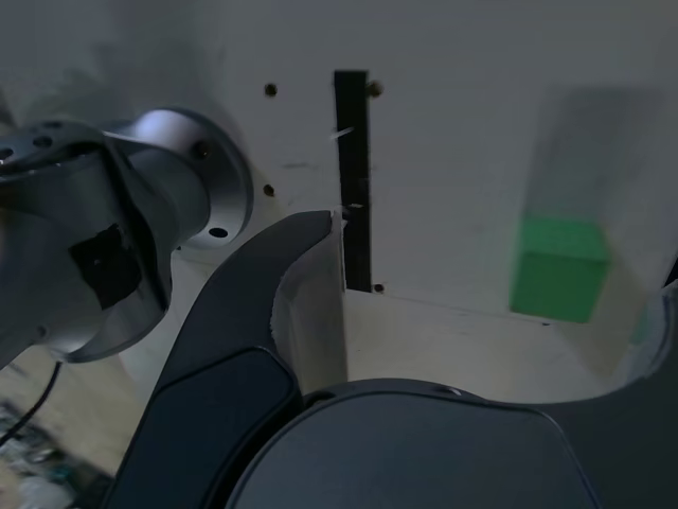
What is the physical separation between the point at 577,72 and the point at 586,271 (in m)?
0.095

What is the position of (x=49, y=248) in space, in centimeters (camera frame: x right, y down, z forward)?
(-13.1, -0.3, 18.7)

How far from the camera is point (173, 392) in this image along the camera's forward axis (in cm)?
6.9

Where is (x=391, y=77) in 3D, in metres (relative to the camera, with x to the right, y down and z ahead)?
(0.030, -0.096, 0.222)

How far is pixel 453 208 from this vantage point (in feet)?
0.817

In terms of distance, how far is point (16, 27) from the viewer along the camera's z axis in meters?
0.288

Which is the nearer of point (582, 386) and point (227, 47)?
point (227, 47)

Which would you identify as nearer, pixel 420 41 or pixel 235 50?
pixel 420 41

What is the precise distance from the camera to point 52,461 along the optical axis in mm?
2783

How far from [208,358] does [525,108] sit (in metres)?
0.203

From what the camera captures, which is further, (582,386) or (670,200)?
(582,386)

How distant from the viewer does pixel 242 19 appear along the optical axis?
9.17 inches

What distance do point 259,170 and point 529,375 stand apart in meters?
0.239

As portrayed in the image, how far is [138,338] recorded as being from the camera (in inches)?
9.61

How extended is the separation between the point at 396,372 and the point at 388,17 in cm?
25.3

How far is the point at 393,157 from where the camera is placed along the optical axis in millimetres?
245

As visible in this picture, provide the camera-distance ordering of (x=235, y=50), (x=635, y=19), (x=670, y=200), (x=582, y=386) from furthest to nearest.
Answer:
(x=582, y=386), (x=235, y=50), (x=670, y=200), (x=635, y=19)

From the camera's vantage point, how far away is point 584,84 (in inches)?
7.69

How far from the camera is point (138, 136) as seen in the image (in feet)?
0.905

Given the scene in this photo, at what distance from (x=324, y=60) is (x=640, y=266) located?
0.211 meters

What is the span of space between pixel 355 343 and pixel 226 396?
275mm

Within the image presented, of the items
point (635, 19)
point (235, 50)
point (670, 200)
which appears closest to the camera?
point (635, 19)

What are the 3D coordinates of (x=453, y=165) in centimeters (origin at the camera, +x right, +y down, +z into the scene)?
(6.7, -5.1, 23.6)
